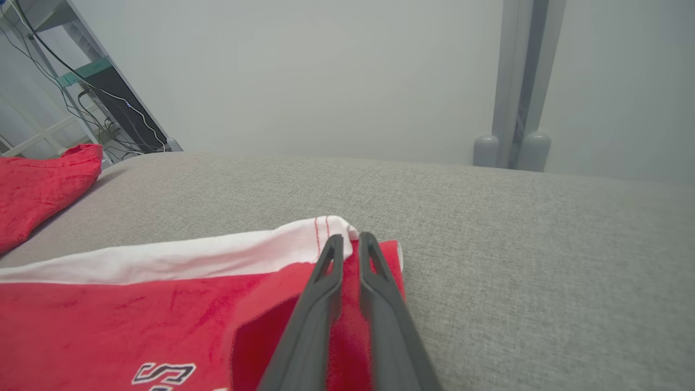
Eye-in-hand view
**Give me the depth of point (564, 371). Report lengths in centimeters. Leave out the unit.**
9.5

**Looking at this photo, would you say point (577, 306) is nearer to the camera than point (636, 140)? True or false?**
true

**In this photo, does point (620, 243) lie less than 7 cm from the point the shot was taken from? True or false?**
false

